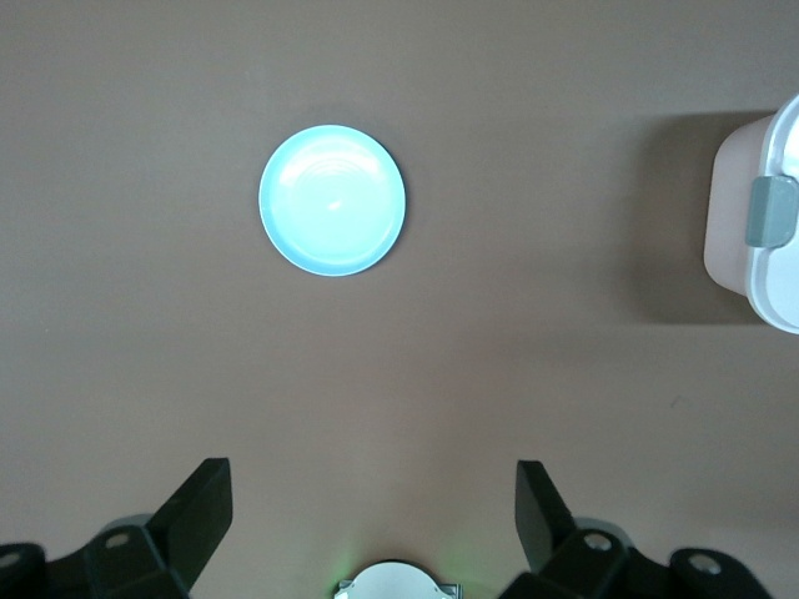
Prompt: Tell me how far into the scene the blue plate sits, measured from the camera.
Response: Approximately 616 millimeters.

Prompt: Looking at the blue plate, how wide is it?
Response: Approximately 185 millimeters.

